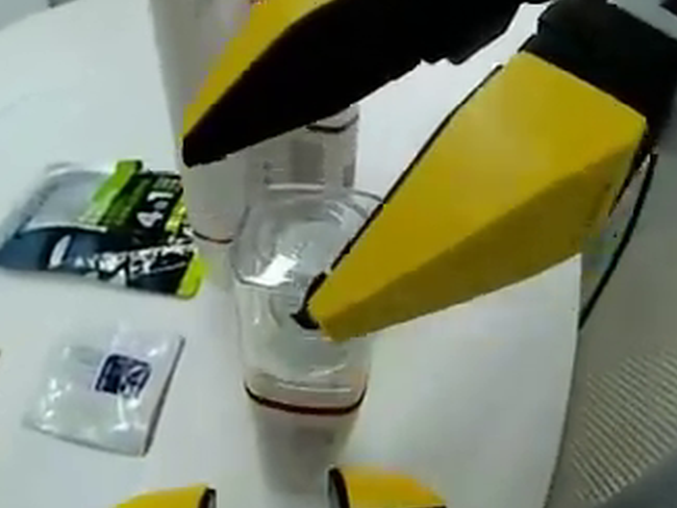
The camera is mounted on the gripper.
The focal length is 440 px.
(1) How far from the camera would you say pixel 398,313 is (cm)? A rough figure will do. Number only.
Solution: 6
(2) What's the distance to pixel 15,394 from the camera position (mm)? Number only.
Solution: 162
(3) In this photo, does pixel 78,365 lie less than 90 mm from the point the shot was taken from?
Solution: no
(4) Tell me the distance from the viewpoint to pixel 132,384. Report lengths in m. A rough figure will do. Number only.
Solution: 0.18
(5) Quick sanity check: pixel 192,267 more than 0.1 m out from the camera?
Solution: yes
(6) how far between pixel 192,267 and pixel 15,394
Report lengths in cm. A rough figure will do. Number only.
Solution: 12
